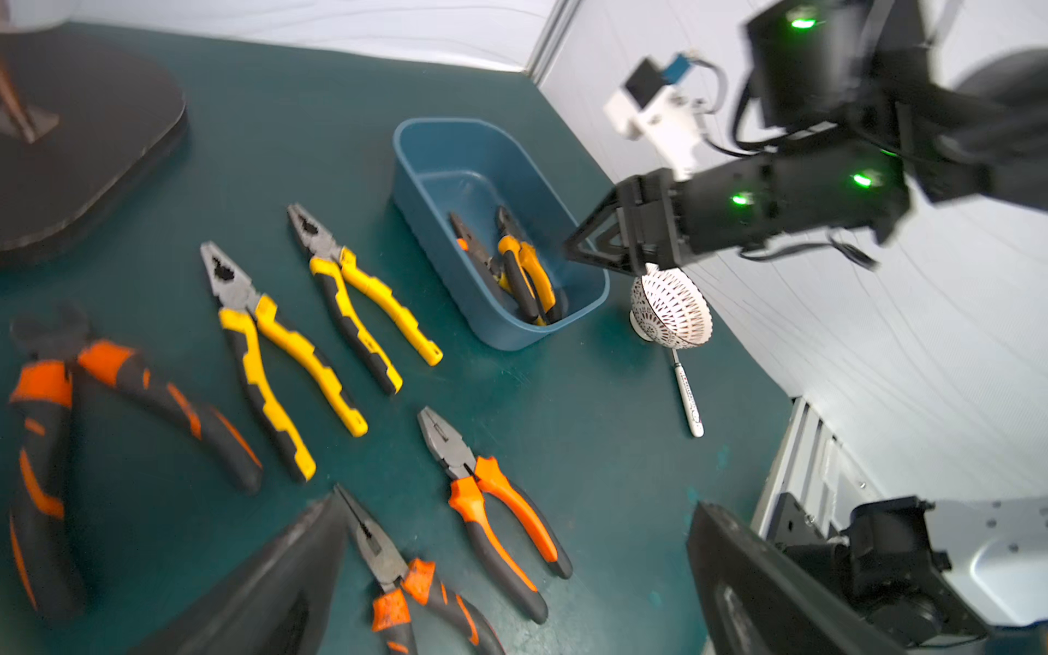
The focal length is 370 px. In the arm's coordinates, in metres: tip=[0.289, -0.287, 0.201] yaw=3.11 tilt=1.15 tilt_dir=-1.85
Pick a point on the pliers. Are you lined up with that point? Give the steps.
Pliers: pixel (475, 474)
Spot straight below the gripper: (379, 565)
Offset right in the image ≈ 0.057 m
Offset up in the image ≈ 0.056 m
Image right, in the arm's axes = (cos(yaw), sin(yaw)) = (cos(3.11), sin(3.11)) = (-1.000, 0.032)
Image up, in the arm's axes = (-sin(yaw), cos(yaw)) = (-0.032, -1.000)
Move = offset right * image right + offset up * image up = 0.057 * (-1.000, 0.032) + 0.056 * (-0.032, -1.000) = (-0.059, -0.054) m
Target = tip + move = (0.289, -0.287) + (-0.059, -0.054) = (0.230, -0.341) m
Length of the move = sqrt((-0.059)^2 + (-0.054)^2) = 0.080 m
Lined up (within 0.02 m)? 0.080 >= 0.02, so no
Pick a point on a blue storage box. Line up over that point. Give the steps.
Blue storage box: pixel (467, 169)
Spot straight below the gripper: (379, 565)
Offset right in the image ≈ 0.022 m
Offset up in the image ≈ 0.381 m
Image right, in the arm's axes = (cos(yaw), sin(yaw)) = (cos(3.11), sin(3.11)) = (-1.000, 0.032)
Image up, in the arm's axes = (-sin(yaw), cos(yaw)) = (-0.032, -1.000)
Move = offset right * image right + offset up * image up = 0.022 * (-1.000, 0.032) + 0.381 * (-0.032, -1.000) = (-0.034, -0.380) m
Target = tip + move = (0.289, -0.287) + (-0.034, -0.380) = (0.255, -0.667) m
Length of the move = sqrt((-0.034)^2 + (-0.380)^2) = 0.382 m
Lined up to begin with (within 0.02 m)? 0.382 >= 0.02, so no
